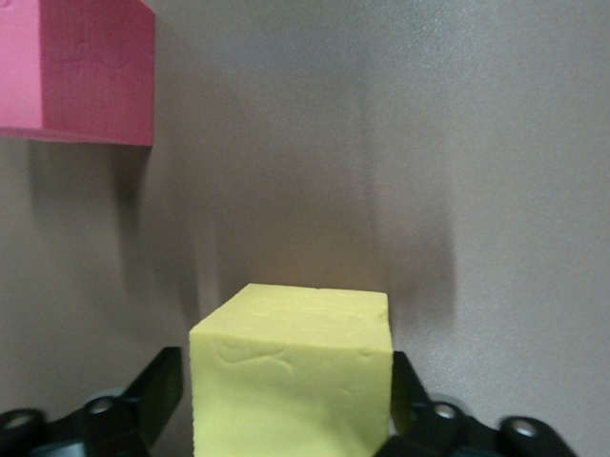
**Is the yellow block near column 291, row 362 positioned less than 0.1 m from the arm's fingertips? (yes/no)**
Yes.

